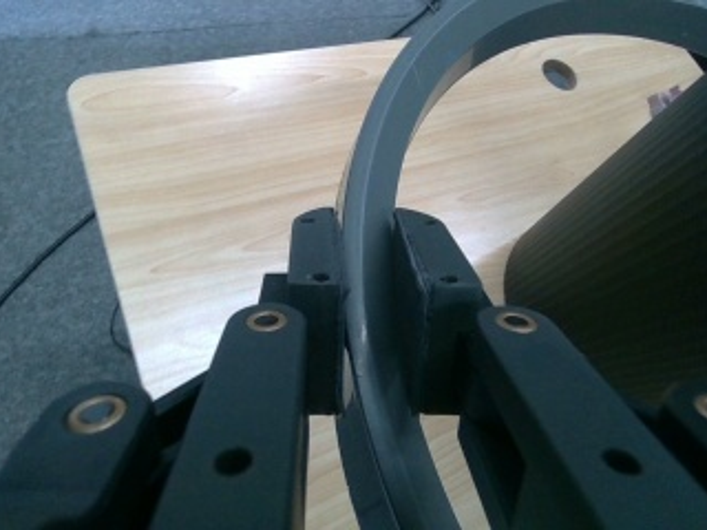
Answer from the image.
(1) Find the depth of the spot at (445,43). Give it in centimeters.
Solution: 13.4 centimetres
(2) Can you measure the spot at (604,193) to the spot at (462,54) in centimeters?
Solution: 25.7 centimetres
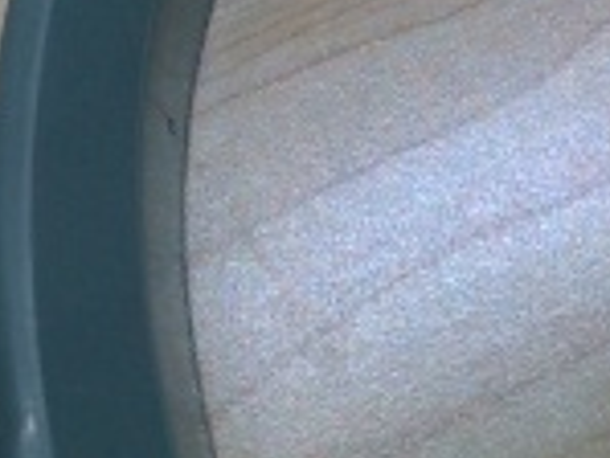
(3) Find the depth of the spot at (599,406). Give it in centimeters.
Solution: 8.9 centimetres
(4) Can you measure the spot at (345,333) to the spot at (599,406) in centimeters?
Solution: 2.7 centimetres
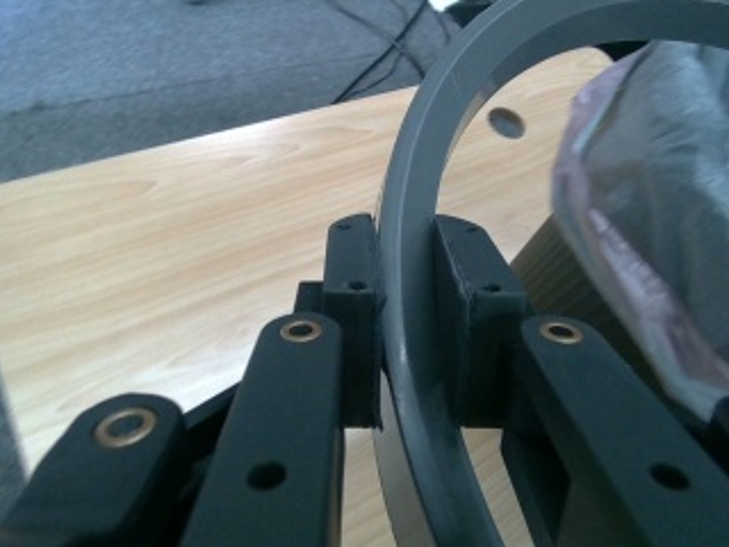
(5) Find the depth of the spot at (529,53). Give it in centimeters.
Solution: 13.9 centimetres
(6) Can you measure the spot at (117,137) to the spot at (35,165) in centimeters?
Solution: 18.4 centimetres
